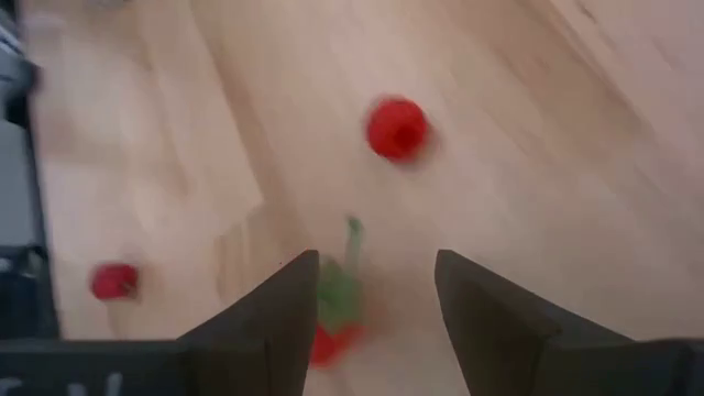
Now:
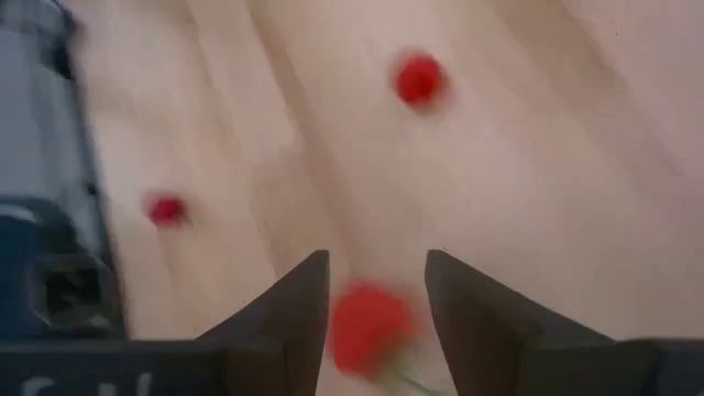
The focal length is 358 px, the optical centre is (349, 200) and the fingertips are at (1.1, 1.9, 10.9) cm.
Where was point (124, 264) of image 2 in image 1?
[68, 336]
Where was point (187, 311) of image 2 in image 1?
out of view
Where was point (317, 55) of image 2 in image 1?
[284, 105]
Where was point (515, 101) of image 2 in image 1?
[515, 153]
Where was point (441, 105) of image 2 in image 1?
[425, 157]
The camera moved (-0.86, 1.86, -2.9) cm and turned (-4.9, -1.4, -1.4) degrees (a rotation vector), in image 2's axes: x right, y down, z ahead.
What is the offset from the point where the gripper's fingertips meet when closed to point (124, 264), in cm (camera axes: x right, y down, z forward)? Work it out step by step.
Match in image 1: (68, 336)
Lens distortion: small
With the camera's turn undone = (68, 336) rotated by (4.9, 1.4, 1.4) degrees = (86, 293)
Disparity in x = 86 − 124 = -38 px
Pixels from centre = 86 − 349 = -263 px
Depth = (focal length × move right − pixels from centre × move ahead) ÷ disparity = (358 × (-0.86) − (-263) × (-2.9)) ÷ (-38) = (-307.88 − 762.7) ÷ (-38) = -1070.58 ÷ (-38) = 28.2 cm
Right of the camera ≈ -17.9 cm
Down from the camera ≈ 5.1 cm
From the fingertips = (right, down, depth) − fingertips = (-17.9, 5.1, 28.2) − (1.1, 1.9, 10.9) = (-19.0, 3.2, 17.3) cm
Would the fingertips close on that exact spot? no
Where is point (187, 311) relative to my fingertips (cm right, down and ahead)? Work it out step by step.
Match in image 1: out of view, so can't triangulate
Depth by eye ≈ 24.3 cm
Right of the camera = (x − centre x) × depth ÷ focal length = (187 − 349) × 24.3 ÷ 358 = -11.0 cm
Down from the camera = (y − centre y) × depth ÷ focal length = (311 − 200) × 24.3 ÷ 358 = 7.5 cm
From the fingertips = (right, down, depth) − fingertips = (-11.0, 7.5, 24.3) − (1.1, 1.9, 10.9) = (-12.1, 5.6, 13.4) cm
Would the fingertips close on that exact spot? no
